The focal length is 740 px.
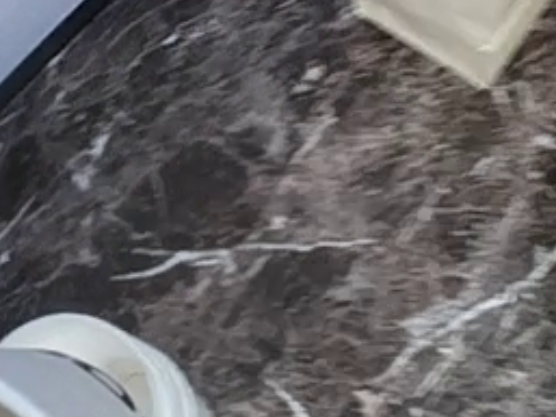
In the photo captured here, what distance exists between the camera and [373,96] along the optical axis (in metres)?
0.503

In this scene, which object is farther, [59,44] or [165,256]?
[59,44]

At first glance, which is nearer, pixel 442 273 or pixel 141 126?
pixel 442 273

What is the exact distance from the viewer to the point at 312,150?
49.6cm

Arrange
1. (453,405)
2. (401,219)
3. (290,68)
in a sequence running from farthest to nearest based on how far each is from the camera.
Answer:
(290,68)
(401,219)
(453,405)

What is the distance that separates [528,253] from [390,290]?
91 mm

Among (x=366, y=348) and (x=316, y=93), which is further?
(x=316, y=93)

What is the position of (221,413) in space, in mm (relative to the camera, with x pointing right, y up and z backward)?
(-32, -126, -443)

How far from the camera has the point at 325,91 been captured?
510 millimetres

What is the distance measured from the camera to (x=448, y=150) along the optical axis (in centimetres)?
48.2

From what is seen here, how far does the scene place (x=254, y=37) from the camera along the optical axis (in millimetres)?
533

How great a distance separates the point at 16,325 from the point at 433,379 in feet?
0.911

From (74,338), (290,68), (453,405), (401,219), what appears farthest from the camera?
(290,68)

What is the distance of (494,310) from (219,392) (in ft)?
0.577

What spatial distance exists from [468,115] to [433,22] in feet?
0.236

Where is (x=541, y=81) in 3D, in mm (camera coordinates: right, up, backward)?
(184, 85, -489)

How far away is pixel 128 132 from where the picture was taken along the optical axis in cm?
52.1

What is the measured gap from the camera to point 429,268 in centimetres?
45.8

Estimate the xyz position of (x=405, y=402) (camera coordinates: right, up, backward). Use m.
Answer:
(0.079, -0.115, -0.431)

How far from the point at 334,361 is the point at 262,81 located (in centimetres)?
20.2

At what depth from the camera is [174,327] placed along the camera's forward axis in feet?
1.531

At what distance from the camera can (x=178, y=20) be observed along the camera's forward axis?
0.549 meters

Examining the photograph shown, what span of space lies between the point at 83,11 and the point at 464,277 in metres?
0.356
